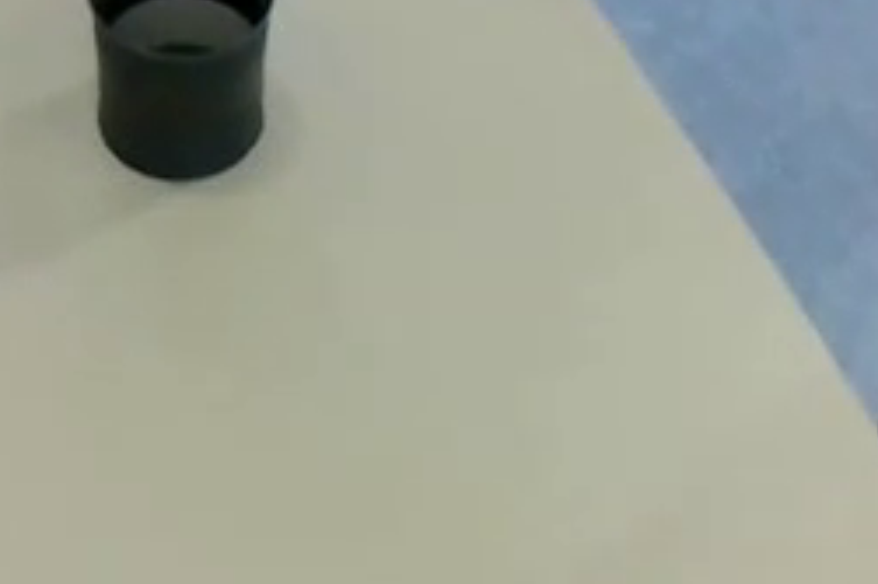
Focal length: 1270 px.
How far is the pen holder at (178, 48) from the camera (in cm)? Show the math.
Physical size ~ 7.0 cm
Endpoints: (99, 48), (264, 48)
Apparent size = 264 - 99 = 165 px
Depth = focal length * physical size / apparent size = 1270 * 7.0 / 165 = 53.9 cm
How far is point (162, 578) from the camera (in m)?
0.520
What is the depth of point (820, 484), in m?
0.559
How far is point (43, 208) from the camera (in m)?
0.595
